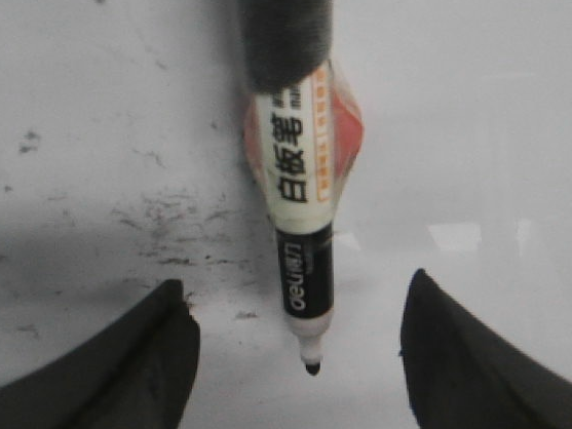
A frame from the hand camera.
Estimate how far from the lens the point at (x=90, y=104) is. From where the picture was taken, the point at (x=90, y=104) is about 12.4 cm away.
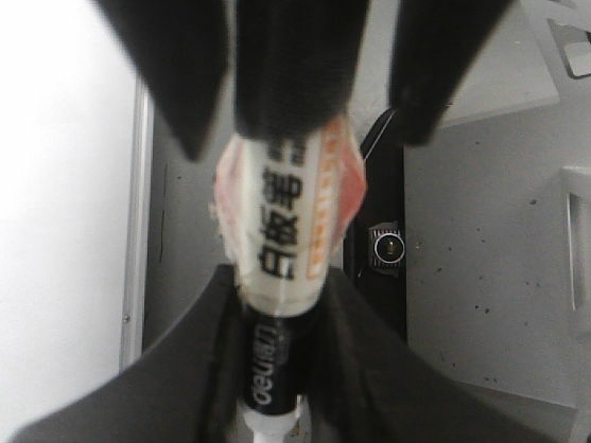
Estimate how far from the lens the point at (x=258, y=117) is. From where the picture was taken, the point at (x=258, y=117) is about 7.9 cm away.
